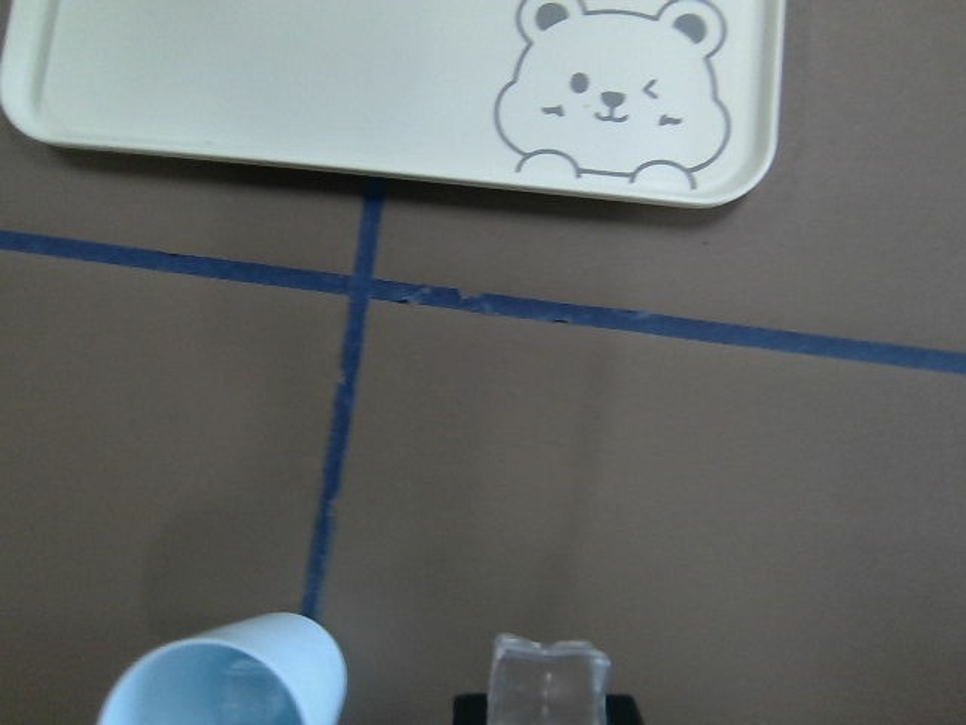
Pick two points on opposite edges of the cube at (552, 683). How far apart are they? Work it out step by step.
True size ≈ 2.6 cm
Endpoints: (489, 678), (605, 688)
Size in pixels = √((605 − 489)² + (688 − 678)²) = 116 px
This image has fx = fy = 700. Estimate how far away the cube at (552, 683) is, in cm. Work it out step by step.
Depth = focal length × true size ÷ size in pixels = 700 × 2.6 ÷ 116 = 15.7 cm
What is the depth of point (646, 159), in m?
0.336
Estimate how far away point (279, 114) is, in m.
0.348
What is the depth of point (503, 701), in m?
0.150
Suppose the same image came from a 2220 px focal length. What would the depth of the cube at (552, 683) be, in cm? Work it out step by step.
Depth = focal length × true size ÷ size in pixels = 2220 × 2.6 ÷ 116 = 49.8 cm
